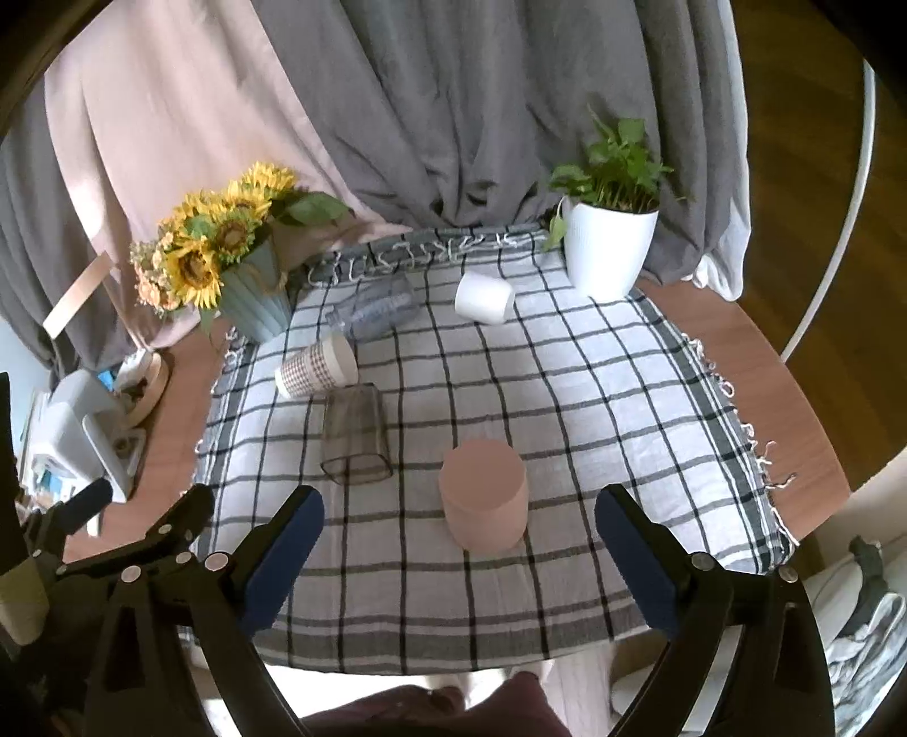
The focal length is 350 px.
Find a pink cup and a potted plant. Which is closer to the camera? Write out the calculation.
Pink cup: pixel (483, 502), depth ≈ 22.0 cm
Potted plant: pixel (607, 250), depth ≈ 41.8 cm
Compare the depths: 22.0 < 41.8
Closer to the camera: pink cup
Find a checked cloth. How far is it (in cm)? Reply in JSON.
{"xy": [596, 409], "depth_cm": 37.6}
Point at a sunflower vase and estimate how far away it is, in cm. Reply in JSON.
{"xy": [255, 295], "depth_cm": 45.3}
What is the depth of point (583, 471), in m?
0.33
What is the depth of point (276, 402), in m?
0.43
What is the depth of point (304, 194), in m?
0.46
